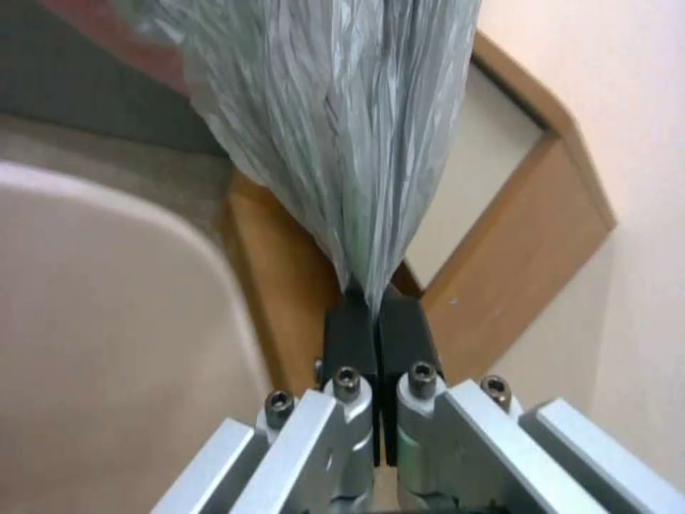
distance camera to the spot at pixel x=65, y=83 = 19.6 in.
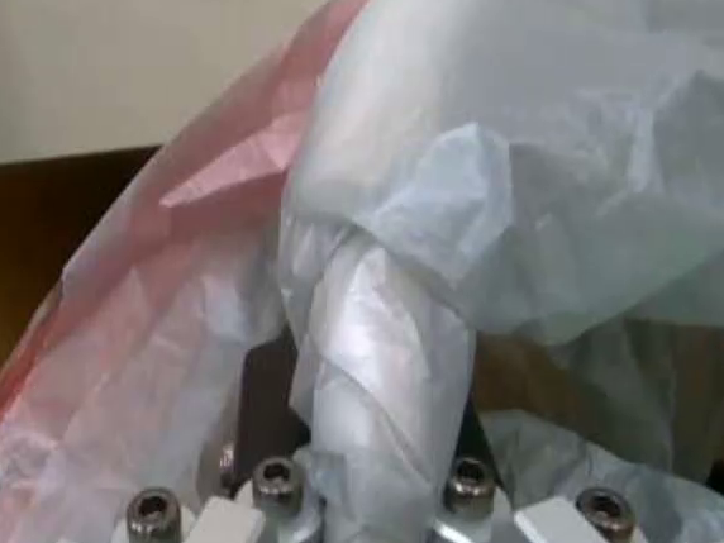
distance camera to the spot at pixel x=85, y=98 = 12.1 in.
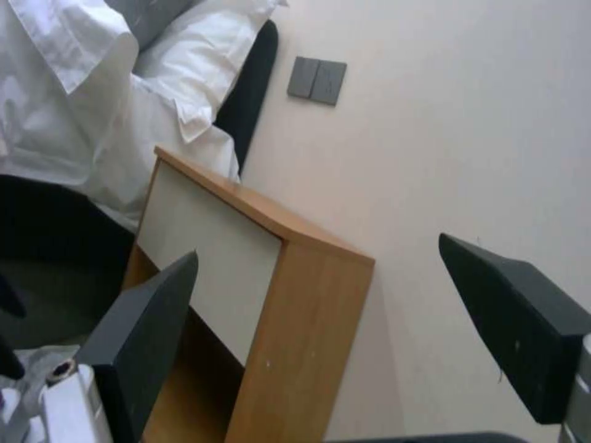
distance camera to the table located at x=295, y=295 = 18.0 in.
